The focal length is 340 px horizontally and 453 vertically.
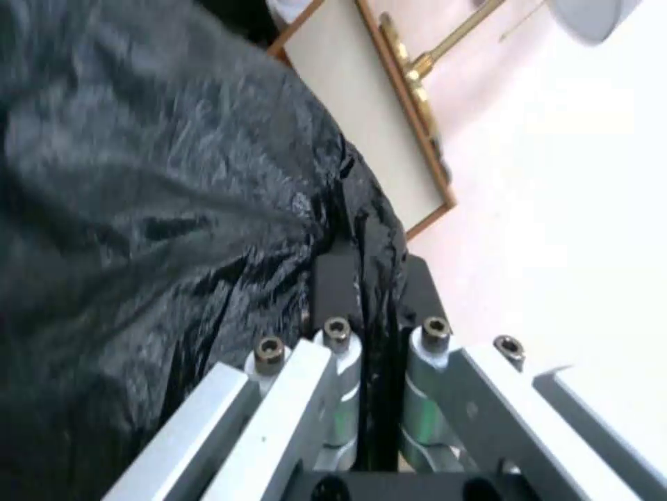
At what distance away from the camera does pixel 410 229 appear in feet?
2.254

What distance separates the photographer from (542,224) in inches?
38.05

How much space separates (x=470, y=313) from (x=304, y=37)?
78.1 cm

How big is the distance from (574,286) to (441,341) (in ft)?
3.699

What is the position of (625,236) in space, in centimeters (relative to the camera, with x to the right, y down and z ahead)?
(81.3, -2.6, 93.6)

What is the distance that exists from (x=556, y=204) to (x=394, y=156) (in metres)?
0.586

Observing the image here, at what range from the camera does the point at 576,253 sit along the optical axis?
3.173 feet

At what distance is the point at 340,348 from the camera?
3.58 inches

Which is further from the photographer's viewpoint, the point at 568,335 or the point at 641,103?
the point at 568,335

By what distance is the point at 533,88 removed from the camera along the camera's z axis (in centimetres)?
89.6

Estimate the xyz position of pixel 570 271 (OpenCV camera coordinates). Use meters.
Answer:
(0.690, 0.047, 0.980)

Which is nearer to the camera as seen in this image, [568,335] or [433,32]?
[433,32]

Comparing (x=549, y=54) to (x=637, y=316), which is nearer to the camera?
(x=549, y=54)

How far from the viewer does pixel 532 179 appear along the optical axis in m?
0.946

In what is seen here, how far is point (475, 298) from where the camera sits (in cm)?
104.6

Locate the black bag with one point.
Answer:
[140,209]

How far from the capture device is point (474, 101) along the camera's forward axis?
927 mm

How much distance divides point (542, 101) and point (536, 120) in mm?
39
